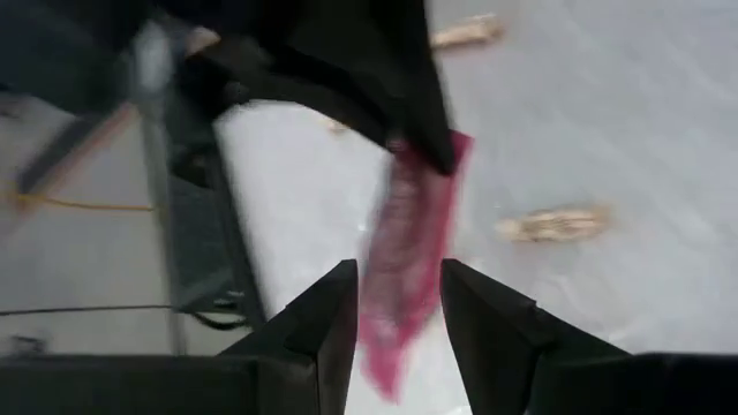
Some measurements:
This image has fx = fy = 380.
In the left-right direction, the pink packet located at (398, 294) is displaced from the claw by 0.1 centimeters to the left.
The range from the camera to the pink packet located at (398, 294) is 12.8 centimeters.
